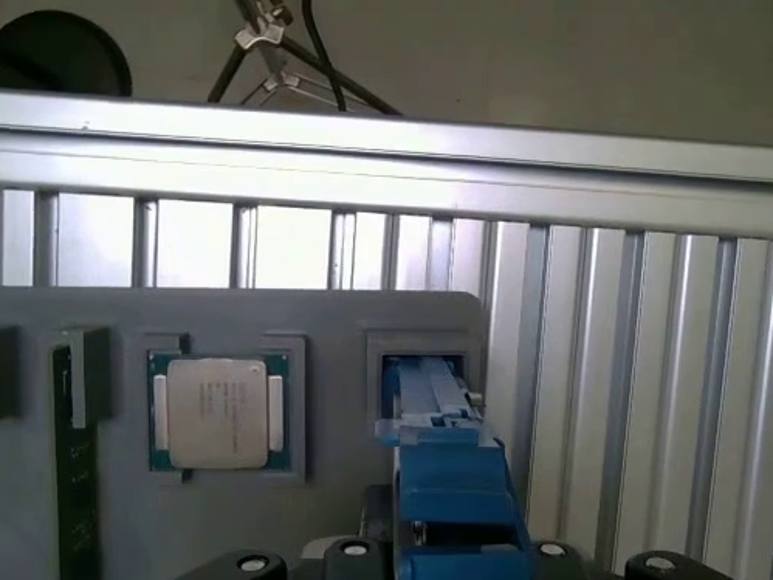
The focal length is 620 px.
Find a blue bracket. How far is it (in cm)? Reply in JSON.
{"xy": [465, 562], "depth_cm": 10.0}
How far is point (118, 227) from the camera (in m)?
0.241
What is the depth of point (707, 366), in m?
0.254
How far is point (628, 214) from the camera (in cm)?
25.0
